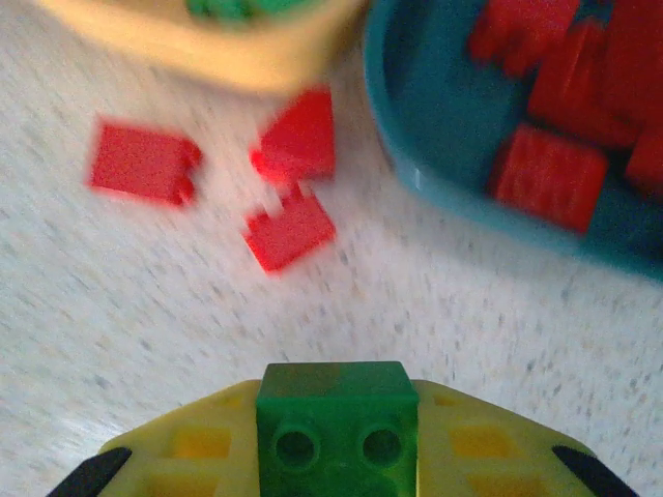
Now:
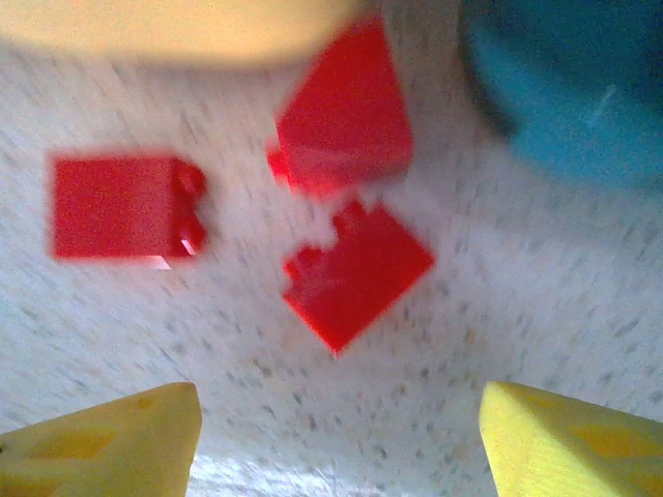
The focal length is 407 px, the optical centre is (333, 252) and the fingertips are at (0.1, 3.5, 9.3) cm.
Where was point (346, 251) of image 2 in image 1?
[287, 220]
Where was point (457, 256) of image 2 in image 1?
[355, 237]
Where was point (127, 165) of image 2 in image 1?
[153, 136]
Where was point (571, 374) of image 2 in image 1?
[411, 323]
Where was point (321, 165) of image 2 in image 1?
[280, 164]
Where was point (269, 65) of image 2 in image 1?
[261, 95]
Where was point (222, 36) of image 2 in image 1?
[235, 73]
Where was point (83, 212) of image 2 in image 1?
[115, 161]
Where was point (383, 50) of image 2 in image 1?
[328, 107]
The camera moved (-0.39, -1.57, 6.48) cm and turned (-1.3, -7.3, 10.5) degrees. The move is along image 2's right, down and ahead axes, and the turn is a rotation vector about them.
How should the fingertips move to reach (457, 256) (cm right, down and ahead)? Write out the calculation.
Same point in image 1: (355, 237)
Lens distortion: small
With the camera's turn undone = (355, 237) rotated by (1.3, 7.3, -10.5) degrees = (403, 219)
Parallax in x = 403 - 457 = -54 px
Pixels from centre = 403 - 333 = 70 px
Depth = (focal length * move right - pixels from centre * move ahead) / parallax = (407 * (-0.39) - 70 * 6.48) / (-54) = (-158.73 - 453.6) / (-54) = -612.33 / (-54) = 11.3 cm
Right of the camera = (x - centre x) * depth / focal length = (457 - 333) * 11.3 / 407 = 3.4 cm
Down from the camera = (y - centre y) * depth / focal length = (256 - 252) * 11.3 / 407 = 0.1 cm
Offset = (right, down, depth) - fingertips = (3.4, 0.1, 11.3) - (0.1, 3.5, 9.3) = (3.3, -3.4, 2.0) cm
Between the fingers? no
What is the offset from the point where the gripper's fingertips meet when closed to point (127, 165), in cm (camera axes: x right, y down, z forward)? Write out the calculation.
Same point in image 1: (153, 136)
Lens distortion: small
With the camera's turn undone = (153, 136) rotated by (1.3, 7.3, -10.5) degrees = (193, 161)
Parallax in x = 193 - 127 = 66 px
Pixels from centre = 193 - 333 = -140 px
Depth = (focal length * move right - pixels from centre * move ahead) / parallax = (407 * (-0.39) - (-140) * 6.48) / 66 = (-158.73 - (-907.2)) / 66 = 748.47 / 66 = 11.3 cm
Right of the camera = (x - centre x) * depth / focal length = (127 - 333) * 11.3 / 407 = -5.7 cm
Down from the camera = (y - centre y) * depth / focal length = (165 - 252) * 11.3 / 407 = -2.4 cm
Offset = (right, down, depth) - fingertips = (-5.7, -2.4, 11.3) - (0.1, 3.5, 9.3) = (-5.8, -5.9, 2.0) cm
Between the fingers? no
